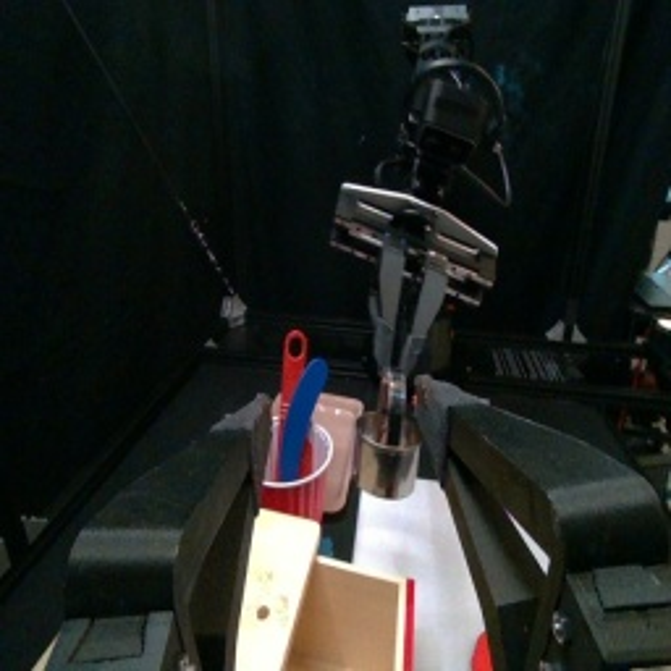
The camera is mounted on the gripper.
(1) The red cup near (297,467) is how far from the camera (centimeters)? Just the number.
Solution: 40.2
(2) If I drew a straight line from the red cup near (297,467) to the surface at (315,564), how long would it be (centimeters)? Just the number.
Solution: 9.4
(3) How far from the camera would you say the surface at (315,564) is (centimeters)? Just the number.
Solution: 31.8
